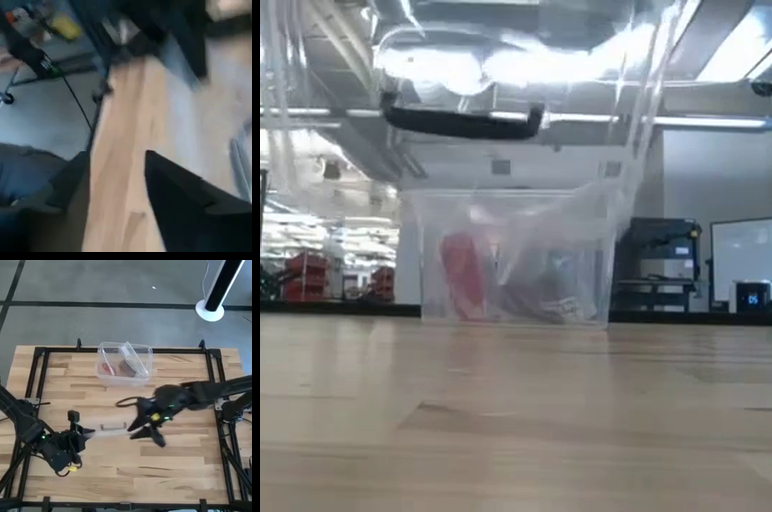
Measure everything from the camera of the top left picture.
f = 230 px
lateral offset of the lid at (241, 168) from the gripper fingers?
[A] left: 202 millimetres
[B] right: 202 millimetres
B

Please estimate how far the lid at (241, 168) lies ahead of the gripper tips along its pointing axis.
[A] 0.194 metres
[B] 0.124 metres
A

